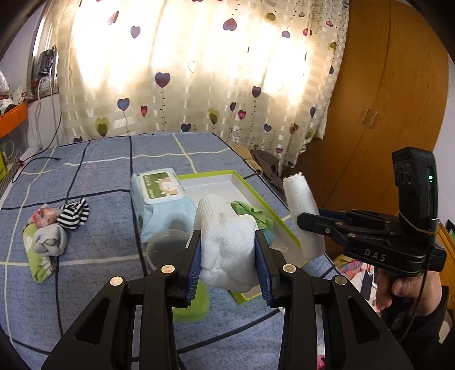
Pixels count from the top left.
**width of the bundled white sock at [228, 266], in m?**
Best guess: 0.033 m.

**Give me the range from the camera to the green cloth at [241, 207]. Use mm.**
I'd say 327 mm.

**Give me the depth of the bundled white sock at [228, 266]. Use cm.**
Looks like 10.2 cm.

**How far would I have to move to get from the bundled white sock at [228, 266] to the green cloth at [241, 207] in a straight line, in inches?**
About 8.9 in apart.

